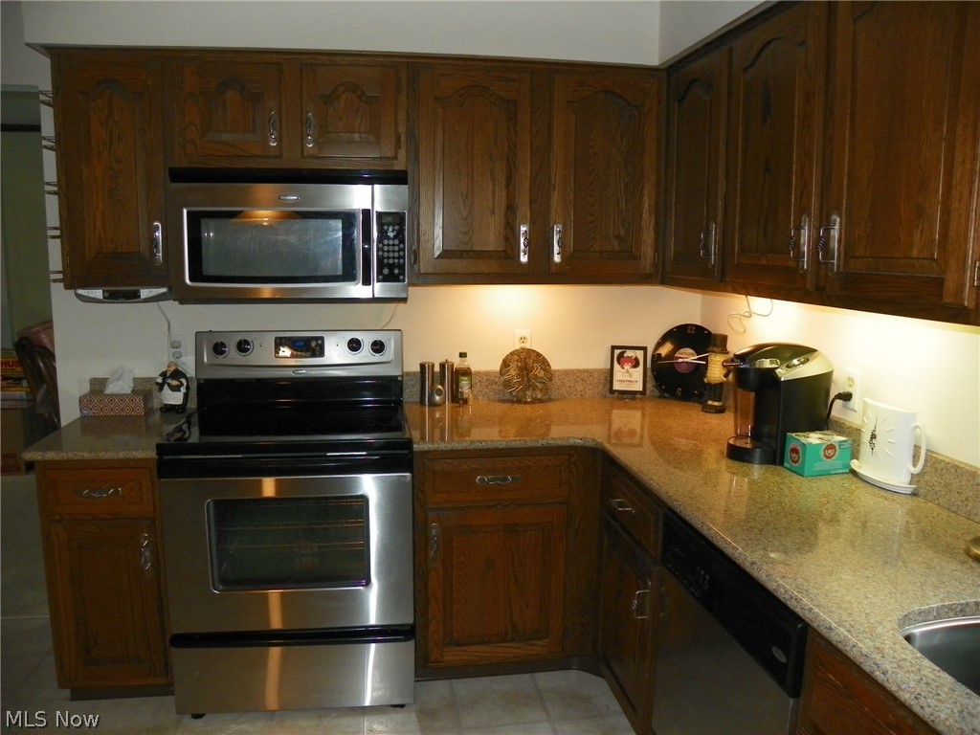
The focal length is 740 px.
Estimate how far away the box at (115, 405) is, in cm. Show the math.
Edge pixels: (78, 404), (151, 403)
Real size ≈ 27.3 cm
Apparent size = √((151 - 78)² + (404 - 403)²) = 73 px
Distance = focal length · real size / apparent size = 740 · 27.3 / 73 = 276.7 cm
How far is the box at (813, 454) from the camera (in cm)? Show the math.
Edge pixels: (784, 455), (852, 452)
Real size ≈ 19.2 cm
Apparent size = √((852 - 784)² + (455 - 452)²) = 68 px
Distance = focal length · real size / apparent size = 740 · 19.2 / 68 = 208.9 cm
